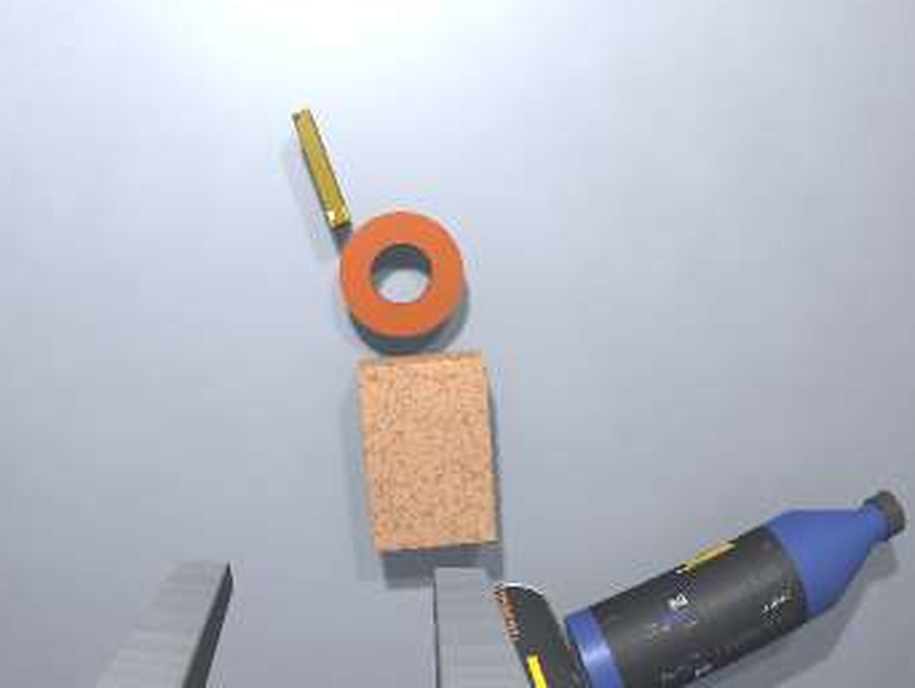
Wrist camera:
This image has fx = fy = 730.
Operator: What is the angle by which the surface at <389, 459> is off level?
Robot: 0 degrees.
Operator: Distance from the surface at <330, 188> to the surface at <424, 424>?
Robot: 5.0 inches.
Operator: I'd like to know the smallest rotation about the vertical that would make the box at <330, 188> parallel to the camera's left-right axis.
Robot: 70 degrees.
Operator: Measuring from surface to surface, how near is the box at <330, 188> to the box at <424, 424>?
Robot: 2.8 inches.
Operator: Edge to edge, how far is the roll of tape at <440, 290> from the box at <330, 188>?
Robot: 0.2 inches.
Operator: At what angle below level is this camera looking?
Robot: 81 degrees.
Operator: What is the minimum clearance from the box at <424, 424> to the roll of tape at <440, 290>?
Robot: 0.5 inches.
